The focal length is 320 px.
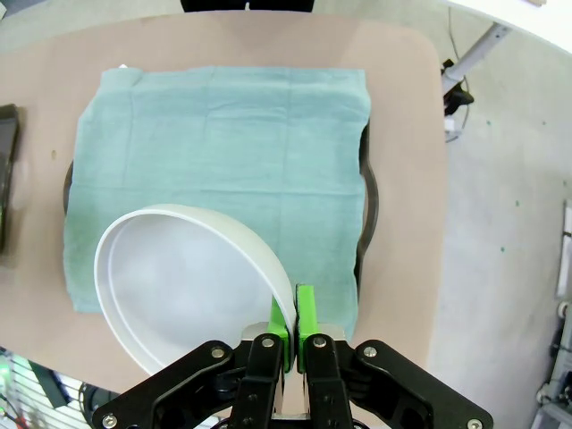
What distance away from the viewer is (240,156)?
402mm

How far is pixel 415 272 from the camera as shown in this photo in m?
0.40

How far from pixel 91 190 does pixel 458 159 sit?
1416mm

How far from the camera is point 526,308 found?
4.258 feet

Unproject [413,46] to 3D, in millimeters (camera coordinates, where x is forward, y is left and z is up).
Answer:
(417, -185, 263)

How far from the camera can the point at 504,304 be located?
1302mm

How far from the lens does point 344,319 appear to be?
37.6 centimetres

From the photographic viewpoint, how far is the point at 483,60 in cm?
133.6

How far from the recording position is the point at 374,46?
1.367 ft

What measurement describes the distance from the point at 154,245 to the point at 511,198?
163.5 cm

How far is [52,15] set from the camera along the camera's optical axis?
1356 mm

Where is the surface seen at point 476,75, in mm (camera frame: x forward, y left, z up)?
(1333, -940, 736)

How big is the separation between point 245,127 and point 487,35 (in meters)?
0.68

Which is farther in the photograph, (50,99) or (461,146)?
(461,146)

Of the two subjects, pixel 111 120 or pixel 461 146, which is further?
pixel 461 146

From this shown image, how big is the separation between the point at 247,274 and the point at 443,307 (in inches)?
55.04

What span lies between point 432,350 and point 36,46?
1.71 meters

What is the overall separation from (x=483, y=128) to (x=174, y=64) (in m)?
1.45

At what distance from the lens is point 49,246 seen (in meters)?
0.41

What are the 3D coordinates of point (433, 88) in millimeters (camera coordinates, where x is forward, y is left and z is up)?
(414, -209, 194)
